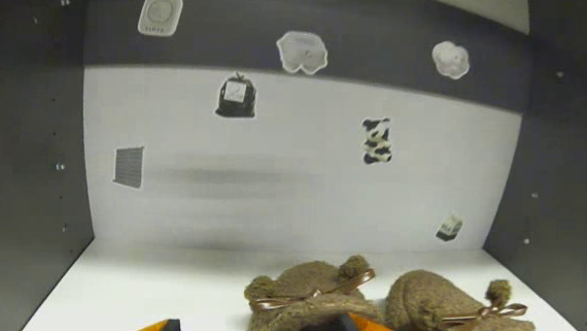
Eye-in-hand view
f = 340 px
**Can you tell how far point (28,21) is from the camera in millimeters? Format: JSON**
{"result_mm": 146}

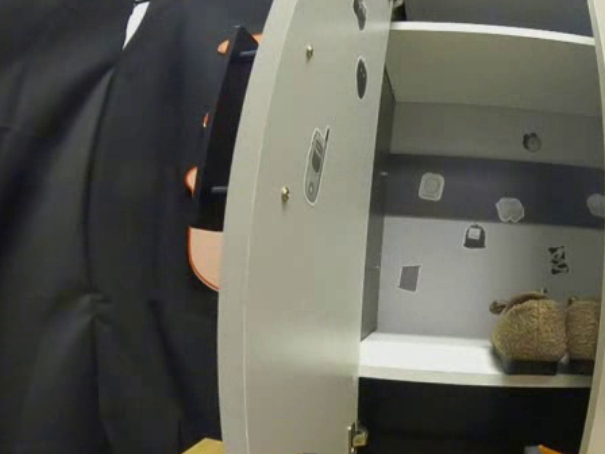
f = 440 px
**Can you tell how far point (417,70) is from the camera in millimeters? Format: JSON**
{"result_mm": 575}

